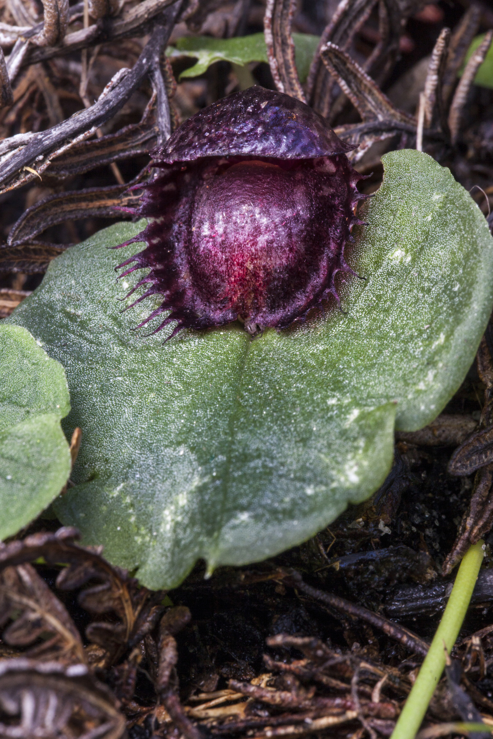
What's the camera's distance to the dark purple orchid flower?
0.072 meters.

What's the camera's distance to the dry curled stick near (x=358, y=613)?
0.067 meters.

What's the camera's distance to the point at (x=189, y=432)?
0.068 meters.

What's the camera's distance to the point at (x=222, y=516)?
0.062 meters.

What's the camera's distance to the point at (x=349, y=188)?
0.072 meters.

